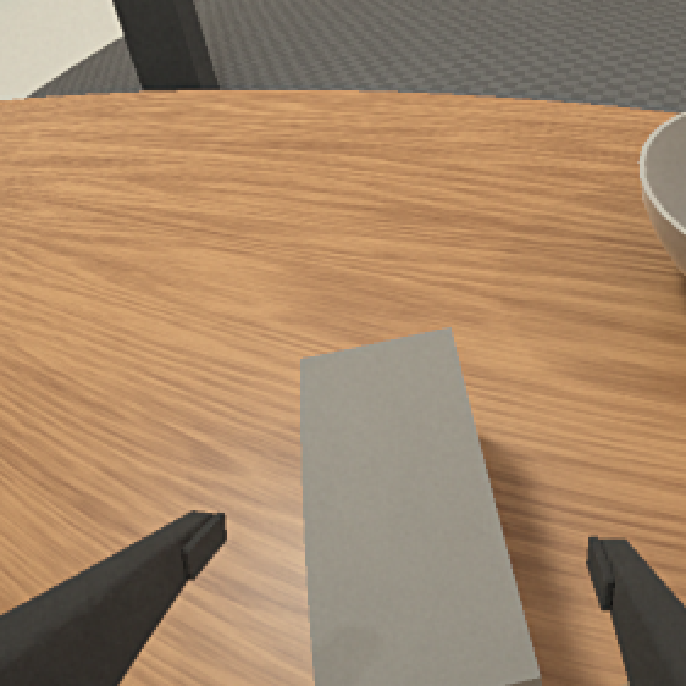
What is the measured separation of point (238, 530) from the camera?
11.11 inches

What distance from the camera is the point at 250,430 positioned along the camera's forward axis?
0.322 metres

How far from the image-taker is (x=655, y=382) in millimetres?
276

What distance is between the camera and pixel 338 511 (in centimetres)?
20.2

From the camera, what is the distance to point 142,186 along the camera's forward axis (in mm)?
546

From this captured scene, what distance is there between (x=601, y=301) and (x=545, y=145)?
17.3 centimetres

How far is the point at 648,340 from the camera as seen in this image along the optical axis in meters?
0.294

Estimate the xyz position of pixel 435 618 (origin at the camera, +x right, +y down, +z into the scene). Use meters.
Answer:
(0.023, 0.077, 0.169)

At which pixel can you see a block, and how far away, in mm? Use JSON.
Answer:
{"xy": [406, 552], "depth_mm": 186}

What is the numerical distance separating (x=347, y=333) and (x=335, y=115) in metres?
0.279

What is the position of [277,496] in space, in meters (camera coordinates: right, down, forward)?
(-0.031, 0.069, 0.290)

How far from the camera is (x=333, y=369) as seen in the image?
24.6 centimetres

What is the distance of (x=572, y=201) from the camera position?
387 mm
